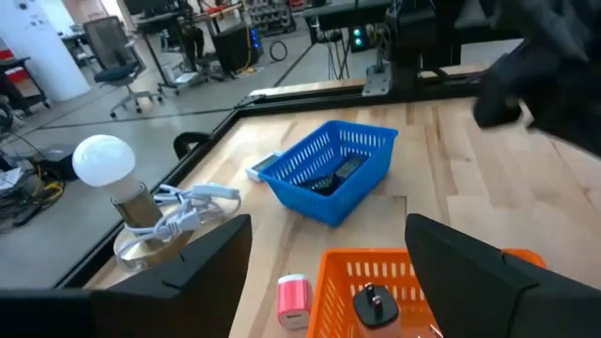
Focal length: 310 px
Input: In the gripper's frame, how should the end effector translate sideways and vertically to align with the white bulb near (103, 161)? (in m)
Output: Left by 0.22 m and down by 0.04 m.
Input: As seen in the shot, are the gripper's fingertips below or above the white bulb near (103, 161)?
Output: Below.
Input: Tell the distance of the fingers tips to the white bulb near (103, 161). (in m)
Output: 0.30 m.
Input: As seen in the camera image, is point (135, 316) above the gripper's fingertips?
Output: No.
